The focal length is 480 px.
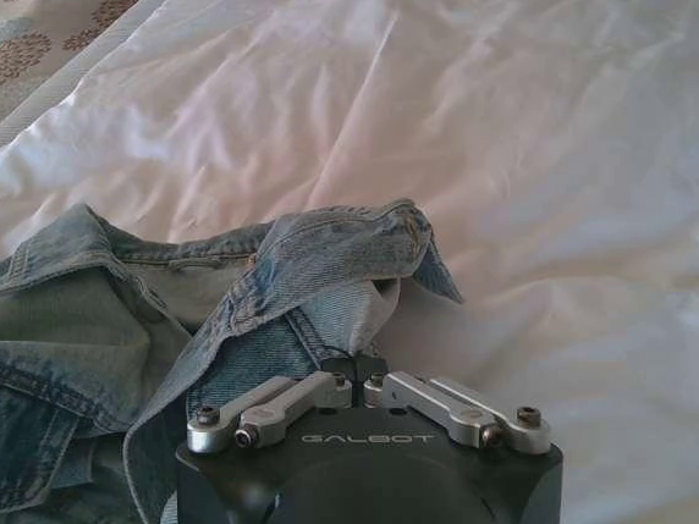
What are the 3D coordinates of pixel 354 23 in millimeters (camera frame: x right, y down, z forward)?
(7, -316, 625)

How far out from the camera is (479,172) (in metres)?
0.436

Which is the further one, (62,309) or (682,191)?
(682,191)

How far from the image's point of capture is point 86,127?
570mm

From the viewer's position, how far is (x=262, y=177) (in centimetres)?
48.5

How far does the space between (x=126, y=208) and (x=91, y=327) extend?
253 mm

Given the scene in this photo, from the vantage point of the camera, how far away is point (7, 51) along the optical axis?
236.4 centimetres

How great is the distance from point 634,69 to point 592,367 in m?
0.341

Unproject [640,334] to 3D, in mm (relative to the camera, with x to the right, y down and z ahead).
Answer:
(195, 48, 327)

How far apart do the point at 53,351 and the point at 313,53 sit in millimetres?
484

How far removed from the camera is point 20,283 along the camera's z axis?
0.259 meters

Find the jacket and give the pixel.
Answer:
[334,254]

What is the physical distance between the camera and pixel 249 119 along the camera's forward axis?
539 millimetres

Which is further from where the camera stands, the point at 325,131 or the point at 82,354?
the point at 325,131

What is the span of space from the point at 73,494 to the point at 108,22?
2.743m

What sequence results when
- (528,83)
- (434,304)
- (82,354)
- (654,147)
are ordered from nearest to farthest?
(82,354) < (434,304) < (654,147) < (528,83)

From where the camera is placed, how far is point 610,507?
0.267 metres

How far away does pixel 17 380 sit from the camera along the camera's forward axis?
235mm
